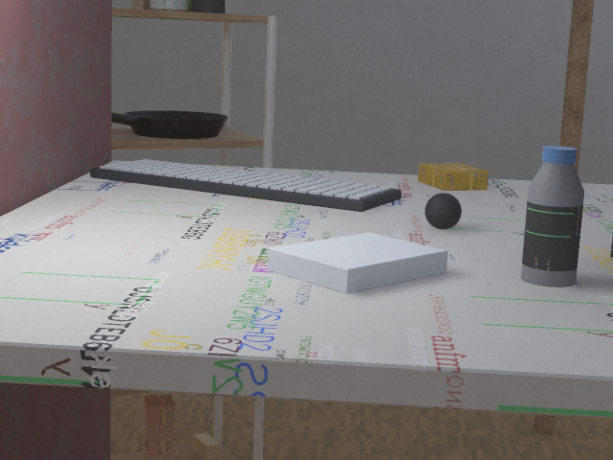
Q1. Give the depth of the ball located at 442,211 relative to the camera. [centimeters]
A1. ~114.8cm.

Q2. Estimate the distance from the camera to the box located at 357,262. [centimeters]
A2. ~88.6cm.

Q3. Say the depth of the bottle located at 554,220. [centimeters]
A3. ~90.5cm.

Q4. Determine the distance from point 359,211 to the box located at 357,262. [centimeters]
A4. ~38.3cm.

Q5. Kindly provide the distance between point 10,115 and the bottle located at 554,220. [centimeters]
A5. ~64.4cm.

